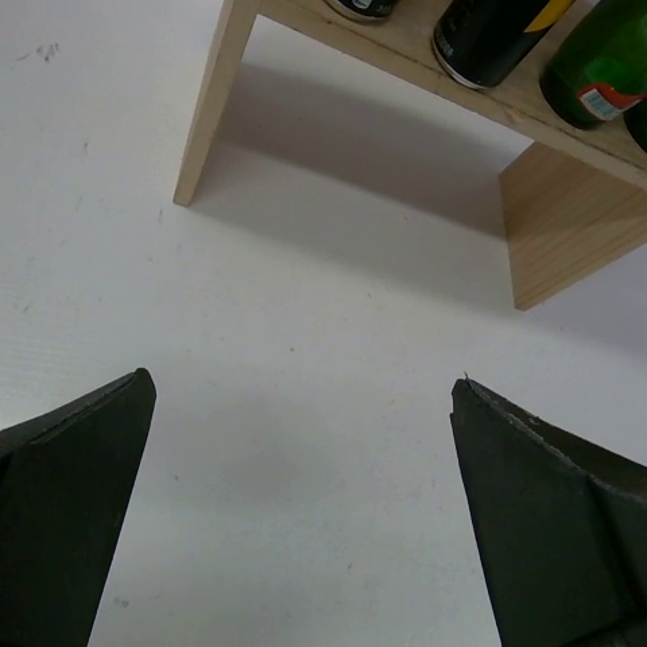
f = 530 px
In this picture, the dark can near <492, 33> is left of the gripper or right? Right
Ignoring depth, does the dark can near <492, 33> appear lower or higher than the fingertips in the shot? Higher
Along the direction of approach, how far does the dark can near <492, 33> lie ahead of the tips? 24.5 centimetres
